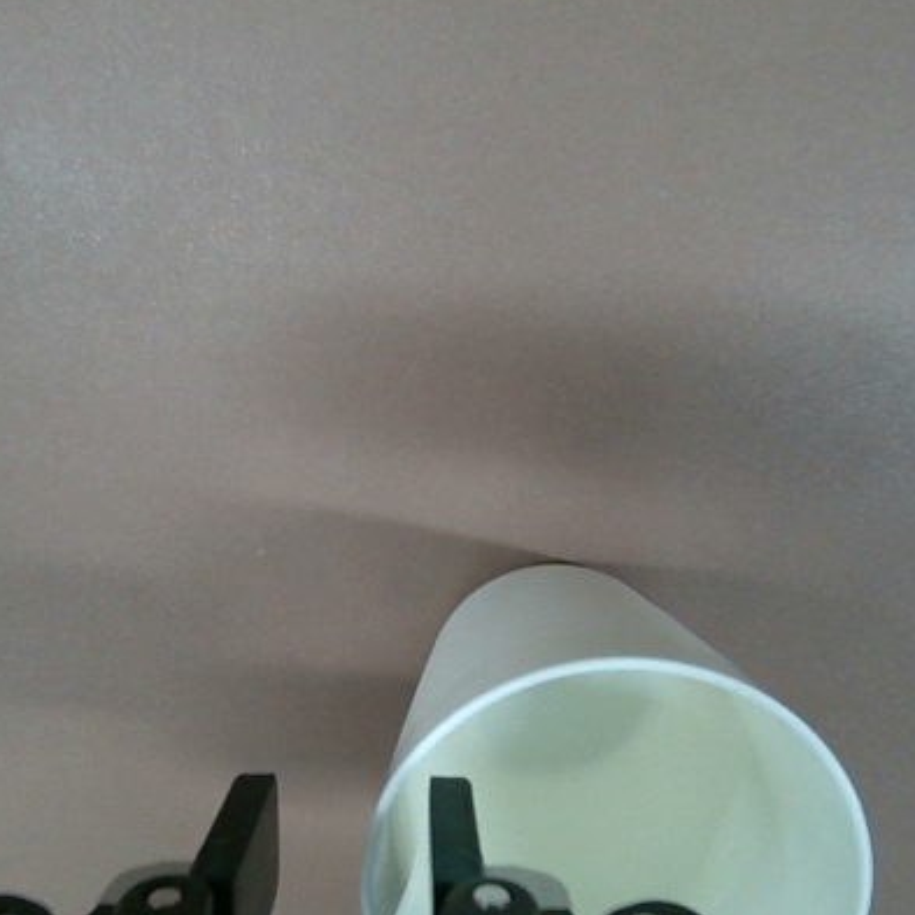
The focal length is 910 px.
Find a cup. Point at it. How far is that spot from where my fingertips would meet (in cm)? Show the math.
Where the fingertips would meet: pixel (348, 861), depth ~ 16.4 cm
Cup: pixel (639, 776), depth ~ 20.7 cm
Ahead = object depth - fingertip depth = 20.7 - 16.4 = 4.3 cm
Right of the fingertips ~ 6.4 cm
Down from the fingertips ~ -0.3 cm
Distance = sqrt(ahead**2 + right**2 + down**2) = sqrt(4.3**2 + 6.4**2 + (-0.3)**2) = 7.7 cm
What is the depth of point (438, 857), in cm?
13.2
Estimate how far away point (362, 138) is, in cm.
18.8
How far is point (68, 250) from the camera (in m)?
0.194
